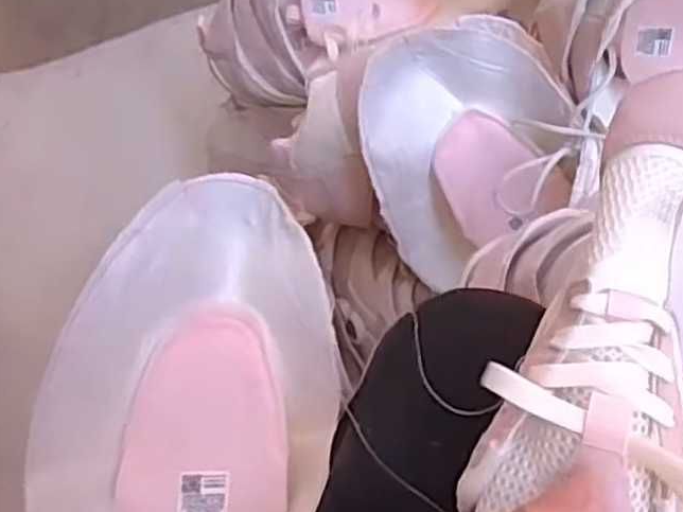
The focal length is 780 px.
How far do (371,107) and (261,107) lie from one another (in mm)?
220

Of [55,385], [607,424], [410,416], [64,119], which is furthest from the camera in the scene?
[64,119]

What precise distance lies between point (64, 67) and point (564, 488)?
0.894m

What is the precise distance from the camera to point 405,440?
341 mm

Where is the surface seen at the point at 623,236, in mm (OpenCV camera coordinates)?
(100, -7, 266)

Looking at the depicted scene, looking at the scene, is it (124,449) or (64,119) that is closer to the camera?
(124,449)

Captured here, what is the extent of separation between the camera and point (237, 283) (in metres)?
0.468

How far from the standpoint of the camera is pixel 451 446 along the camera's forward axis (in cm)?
32.6

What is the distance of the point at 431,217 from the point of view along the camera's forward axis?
0.597 m

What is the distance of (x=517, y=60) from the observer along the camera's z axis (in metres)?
0.546

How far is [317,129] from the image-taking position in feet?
1.899

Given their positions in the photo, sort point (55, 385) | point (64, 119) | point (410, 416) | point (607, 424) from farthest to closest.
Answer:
point (64, 119)
point (55, 385)
point (410, 416)
point (607, 424)

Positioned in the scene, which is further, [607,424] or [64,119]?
[64,119]

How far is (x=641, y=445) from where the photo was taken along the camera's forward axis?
0.856 ft

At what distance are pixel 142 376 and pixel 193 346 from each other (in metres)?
0.031

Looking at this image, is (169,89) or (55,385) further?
(169,89)

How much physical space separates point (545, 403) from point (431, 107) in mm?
333

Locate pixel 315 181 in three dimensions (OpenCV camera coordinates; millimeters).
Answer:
(-16, -56, 596)

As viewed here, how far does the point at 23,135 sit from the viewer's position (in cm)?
97.0

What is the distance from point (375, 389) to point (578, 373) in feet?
0.390

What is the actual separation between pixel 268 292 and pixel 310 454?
0.094m

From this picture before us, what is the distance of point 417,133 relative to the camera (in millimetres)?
560

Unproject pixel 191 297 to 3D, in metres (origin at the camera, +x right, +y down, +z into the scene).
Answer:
(-0.080, 0.023, 0.455)
